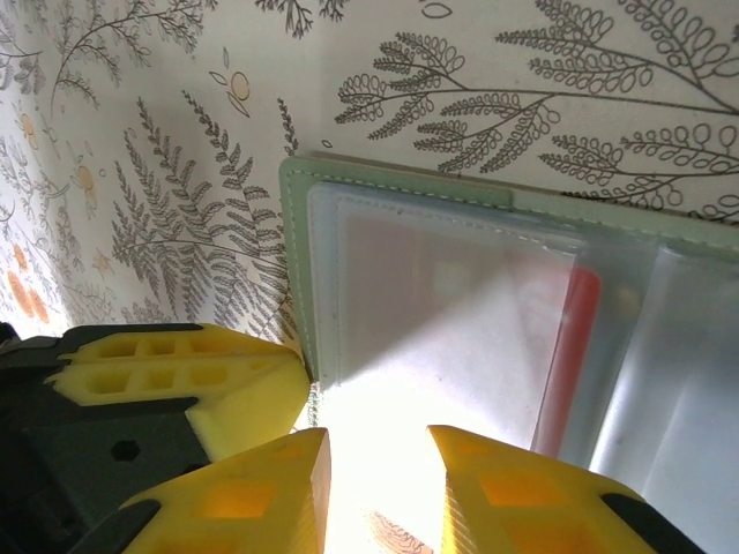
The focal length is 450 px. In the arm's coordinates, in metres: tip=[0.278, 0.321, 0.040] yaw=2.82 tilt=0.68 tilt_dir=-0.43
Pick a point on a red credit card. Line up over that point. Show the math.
Red credit card: at (574, 346)
Going straight down, the gripper lands at: (433, 397)
Gap right in the image: about 0.030 m
Gap up in the image: about 0.025 m
Image right, in the arm's axes = (cos(yaw), sin(yaw)) = (cos(2.82), sin(2.82)) = (-0.949, 0.316)
Image up, in the arm's axes = (-sin(yaw), cos(yaw)) = (-0.316, -0.949)
Move = gap right * image right + gap up * image up = 0.030 * (-0.949, 0.316) + 0.025 * (-0.316, -0.949) = (-0.036, -0.014) m
Goal = tip + move = (0.278, 0.321) + (-0.036, -0.014) = (0.242, 0.307) m
Length of the move = sqrt((-0.036)^2 + (-0.014)^2) = 0.039 m
Lined up to begin with (within 0.02 m)? 0.039 >= 0.02, so no
